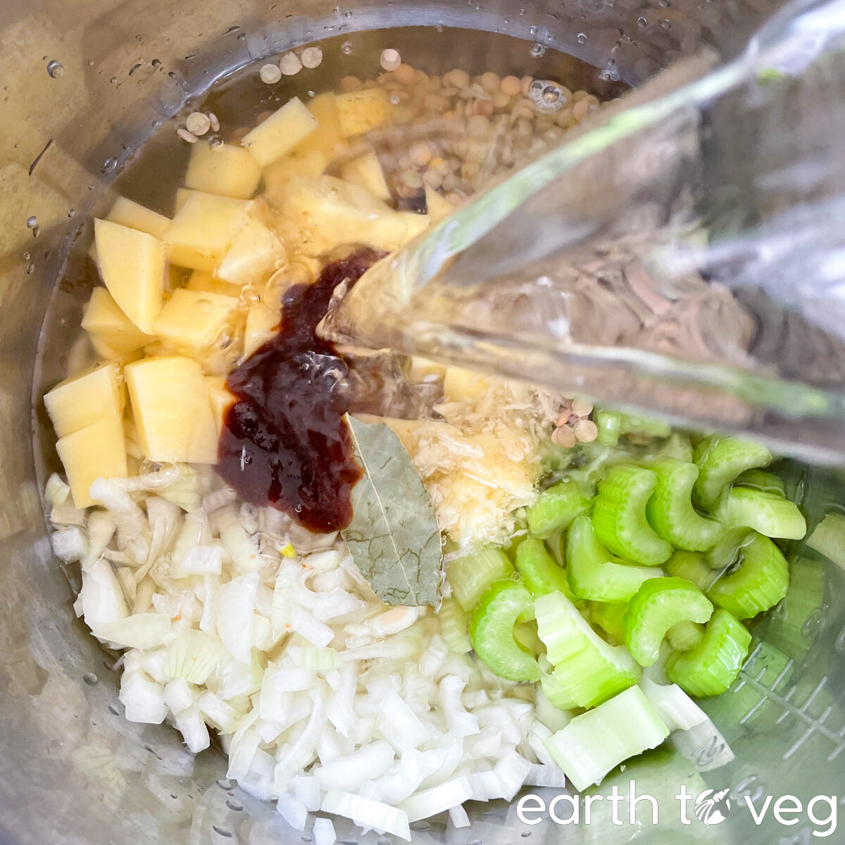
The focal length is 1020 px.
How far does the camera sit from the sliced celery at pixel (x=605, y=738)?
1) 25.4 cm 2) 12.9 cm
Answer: 1
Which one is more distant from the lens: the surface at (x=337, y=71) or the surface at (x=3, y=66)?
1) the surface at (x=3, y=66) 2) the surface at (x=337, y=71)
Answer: 2
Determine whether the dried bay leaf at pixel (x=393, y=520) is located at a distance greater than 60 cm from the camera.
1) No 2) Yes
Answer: 1
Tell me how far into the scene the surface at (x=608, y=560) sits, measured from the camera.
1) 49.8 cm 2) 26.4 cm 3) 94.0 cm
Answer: 2
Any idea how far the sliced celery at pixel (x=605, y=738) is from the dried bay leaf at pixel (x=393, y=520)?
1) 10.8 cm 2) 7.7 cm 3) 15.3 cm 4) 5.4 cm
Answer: 2
